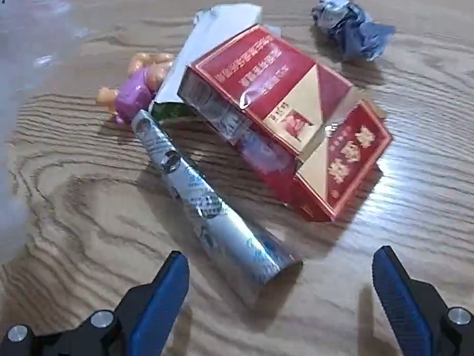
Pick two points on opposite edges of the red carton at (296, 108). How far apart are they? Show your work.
Physical size ~ 6.0 cm
Edge pixels: (244, 159), (335, 71)
Size in pixels = sqrt((335 - 244)**2 + (159 - 71)**2) = 127 px
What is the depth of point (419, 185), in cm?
15.3
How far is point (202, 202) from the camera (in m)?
0.130
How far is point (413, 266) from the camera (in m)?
0.131
